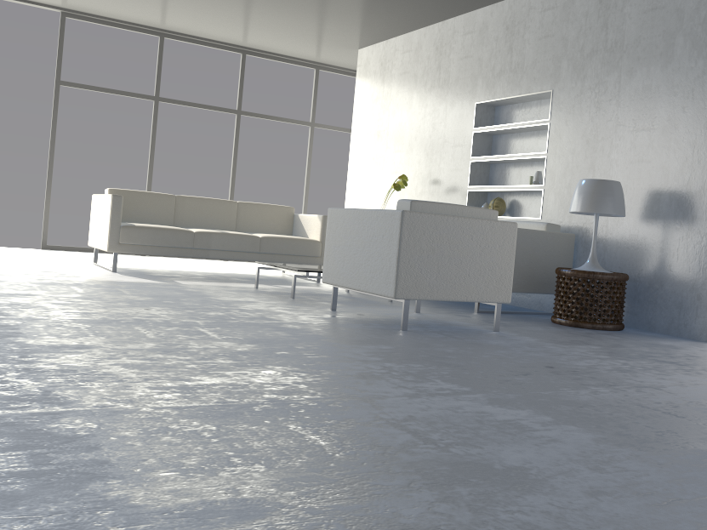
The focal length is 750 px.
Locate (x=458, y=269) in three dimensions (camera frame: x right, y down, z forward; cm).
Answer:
(54, 2, 386)

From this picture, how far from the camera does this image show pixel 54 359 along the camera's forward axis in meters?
2.32

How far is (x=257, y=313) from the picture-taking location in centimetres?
394

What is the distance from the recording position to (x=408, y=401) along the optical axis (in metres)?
2.15

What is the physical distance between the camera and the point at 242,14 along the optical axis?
7.34 metres

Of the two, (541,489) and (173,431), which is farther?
(173,431)

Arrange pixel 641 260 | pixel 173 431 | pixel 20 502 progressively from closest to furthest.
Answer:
pixel 20 502, pixel 173 431, pixel 641 260

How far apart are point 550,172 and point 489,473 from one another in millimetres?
4402

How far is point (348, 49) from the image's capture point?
27.5ft

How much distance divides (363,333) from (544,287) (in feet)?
7.01

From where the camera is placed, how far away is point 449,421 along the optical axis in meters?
1.95

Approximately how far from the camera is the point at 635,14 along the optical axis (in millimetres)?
4996

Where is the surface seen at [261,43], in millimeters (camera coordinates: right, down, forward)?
(-1040, -2506, 8491)

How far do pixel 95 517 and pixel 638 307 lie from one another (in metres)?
4.34

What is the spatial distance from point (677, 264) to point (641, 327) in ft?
1.57

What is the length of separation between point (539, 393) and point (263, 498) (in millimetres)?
1360

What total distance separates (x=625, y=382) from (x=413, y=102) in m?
4.97

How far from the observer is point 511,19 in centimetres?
610

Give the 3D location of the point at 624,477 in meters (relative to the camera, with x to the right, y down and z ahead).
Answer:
(0.57, 0.45, 1.59)

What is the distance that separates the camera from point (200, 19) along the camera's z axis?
7.71 m

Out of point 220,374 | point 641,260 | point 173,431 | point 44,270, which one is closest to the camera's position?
point 173,431

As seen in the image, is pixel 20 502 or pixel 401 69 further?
pixel 401 69

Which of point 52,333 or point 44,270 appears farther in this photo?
point 44,270
